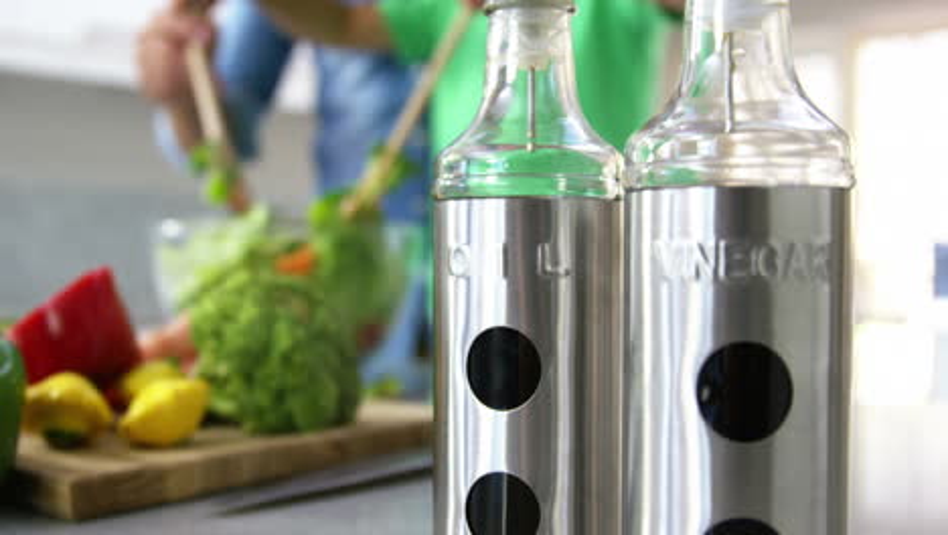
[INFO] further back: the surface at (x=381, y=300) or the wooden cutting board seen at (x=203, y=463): The surface at (x=381, y=300).
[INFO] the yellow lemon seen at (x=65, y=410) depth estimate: 1171 millimetres.
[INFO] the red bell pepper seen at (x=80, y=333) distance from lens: 1290 millimetres.
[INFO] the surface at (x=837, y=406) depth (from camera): 781 millimetres.
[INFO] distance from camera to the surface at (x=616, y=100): 1723 millimetres.
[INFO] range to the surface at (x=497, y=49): 847 millimetres.
